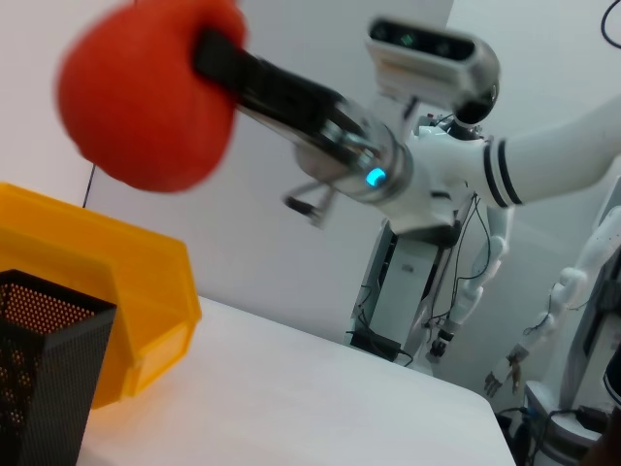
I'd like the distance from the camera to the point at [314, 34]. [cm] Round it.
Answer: That's 77 cm.
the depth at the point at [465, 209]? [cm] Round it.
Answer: 241 cm or so.
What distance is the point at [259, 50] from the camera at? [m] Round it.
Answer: Estimated at 0.78 m.
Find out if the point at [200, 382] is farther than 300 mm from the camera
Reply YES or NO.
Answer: YES.
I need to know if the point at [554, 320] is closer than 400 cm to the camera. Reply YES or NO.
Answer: YES.
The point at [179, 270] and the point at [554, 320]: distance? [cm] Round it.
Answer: That's roughly 216 cm.
